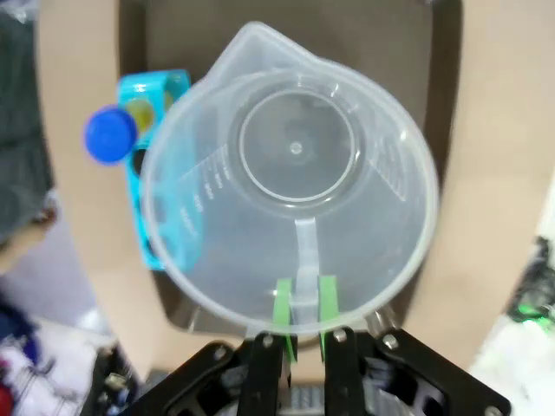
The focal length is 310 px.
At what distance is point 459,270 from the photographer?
0.34 m

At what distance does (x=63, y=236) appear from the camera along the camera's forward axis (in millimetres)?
1476

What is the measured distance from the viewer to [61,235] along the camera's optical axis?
1.48m

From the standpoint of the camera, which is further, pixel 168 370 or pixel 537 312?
pixel 537 312

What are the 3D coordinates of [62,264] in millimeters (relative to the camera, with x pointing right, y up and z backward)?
(-1312, -314, -1577)

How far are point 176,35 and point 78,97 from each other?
126 millimetres

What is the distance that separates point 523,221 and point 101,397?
5.167 feet

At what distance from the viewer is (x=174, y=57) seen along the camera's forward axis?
0.24 metres

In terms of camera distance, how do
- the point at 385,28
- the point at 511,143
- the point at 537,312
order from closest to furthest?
1. the point at 385,28
2. the point at 511,143
3. the point at 537,312

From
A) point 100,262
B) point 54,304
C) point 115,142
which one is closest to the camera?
point 115,142

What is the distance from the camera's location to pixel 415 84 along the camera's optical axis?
24.3 centimetres

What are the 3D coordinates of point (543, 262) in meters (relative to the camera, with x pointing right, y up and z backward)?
(0.536, -0.100, -0.472)

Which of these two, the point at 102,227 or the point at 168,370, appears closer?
the point at 102,227

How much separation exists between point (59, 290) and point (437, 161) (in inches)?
87.70

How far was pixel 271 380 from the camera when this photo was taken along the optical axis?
0.09m

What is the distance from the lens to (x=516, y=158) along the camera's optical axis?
0.27 meters

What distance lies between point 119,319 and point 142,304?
0.07 metres

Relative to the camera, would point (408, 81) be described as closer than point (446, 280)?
Yes

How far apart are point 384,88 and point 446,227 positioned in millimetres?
167

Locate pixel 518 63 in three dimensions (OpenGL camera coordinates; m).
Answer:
(0.239, 0.149, -0.223)

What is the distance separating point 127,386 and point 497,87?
1.35m

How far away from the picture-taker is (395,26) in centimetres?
22.3

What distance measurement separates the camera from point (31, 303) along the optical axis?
1.82 m
